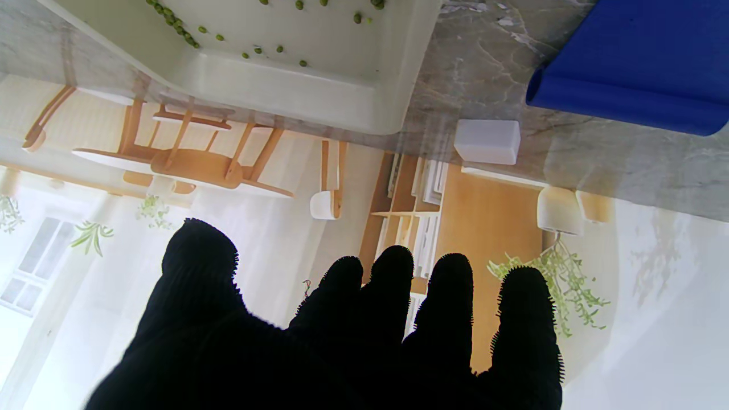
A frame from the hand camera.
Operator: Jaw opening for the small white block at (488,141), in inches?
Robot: 2.5
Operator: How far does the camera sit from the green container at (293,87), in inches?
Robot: 11.5
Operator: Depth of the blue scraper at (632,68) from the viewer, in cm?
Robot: 17.8
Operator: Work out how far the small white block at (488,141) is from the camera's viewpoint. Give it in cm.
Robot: 31.1
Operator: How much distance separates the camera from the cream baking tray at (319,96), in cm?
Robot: 29.0
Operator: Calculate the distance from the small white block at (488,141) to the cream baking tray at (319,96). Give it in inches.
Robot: 6.7
